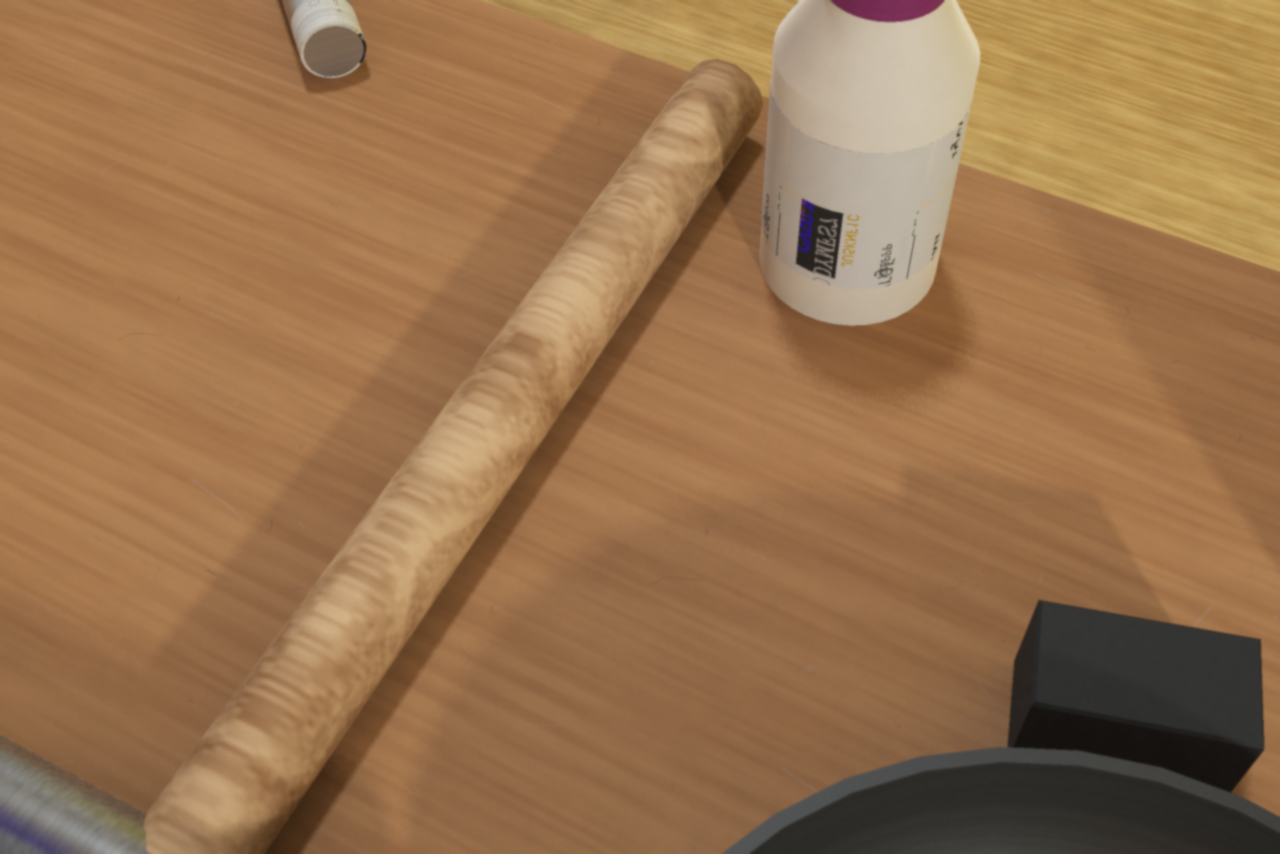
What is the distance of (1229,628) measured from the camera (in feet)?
1.13

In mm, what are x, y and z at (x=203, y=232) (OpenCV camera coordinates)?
(-128, -57, 428)

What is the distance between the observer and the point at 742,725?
0.33m

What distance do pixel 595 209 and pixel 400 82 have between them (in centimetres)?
10.7

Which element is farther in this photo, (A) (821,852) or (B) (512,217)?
(B) (512,217)

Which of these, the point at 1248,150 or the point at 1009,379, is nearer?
the point at 1009,379

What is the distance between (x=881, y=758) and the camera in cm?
32.6

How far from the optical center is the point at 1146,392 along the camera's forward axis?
385mm

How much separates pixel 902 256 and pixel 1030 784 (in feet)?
0.50

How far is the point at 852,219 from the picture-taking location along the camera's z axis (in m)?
0.37

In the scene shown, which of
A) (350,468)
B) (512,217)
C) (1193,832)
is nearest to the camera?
(1193,832)

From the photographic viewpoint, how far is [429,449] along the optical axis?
0.35 metres

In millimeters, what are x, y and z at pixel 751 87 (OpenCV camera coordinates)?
(33, -100, 429)

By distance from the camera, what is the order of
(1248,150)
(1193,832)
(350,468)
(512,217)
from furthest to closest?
(1248,150) > (512,217) > (350,468) > (1193,832)

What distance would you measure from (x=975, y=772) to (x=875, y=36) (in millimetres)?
166

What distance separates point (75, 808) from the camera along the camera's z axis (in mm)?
297

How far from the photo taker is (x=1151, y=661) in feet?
1.00

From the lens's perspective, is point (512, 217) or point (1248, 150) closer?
point (512, 217)

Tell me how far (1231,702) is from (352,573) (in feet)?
0.62

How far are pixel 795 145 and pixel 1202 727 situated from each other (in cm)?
16.4

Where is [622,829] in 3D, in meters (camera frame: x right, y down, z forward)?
(-0.004, 0.088, 0.318)

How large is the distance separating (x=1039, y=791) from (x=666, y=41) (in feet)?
4.96

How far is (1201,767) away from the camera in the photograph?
1.004ft
